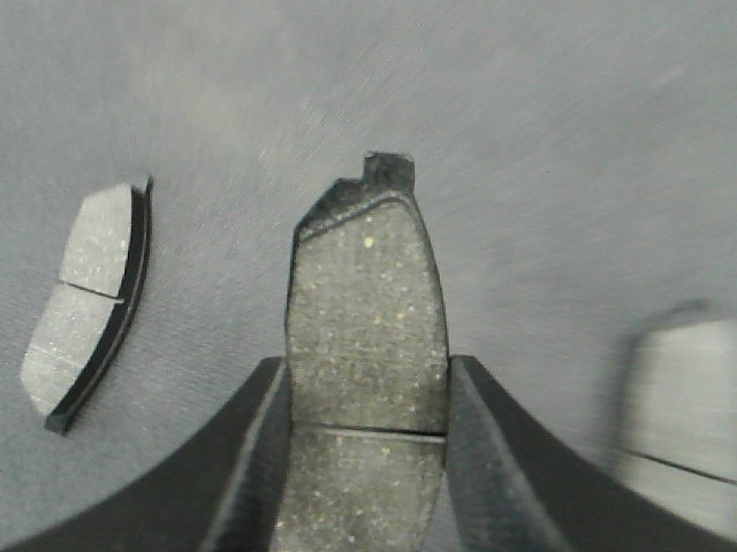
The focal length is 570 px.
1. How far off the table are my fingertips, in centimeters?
10.0
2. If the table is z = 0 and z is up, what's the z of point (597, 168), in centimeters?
0.0
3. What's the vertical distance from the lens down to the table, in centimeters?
22.1
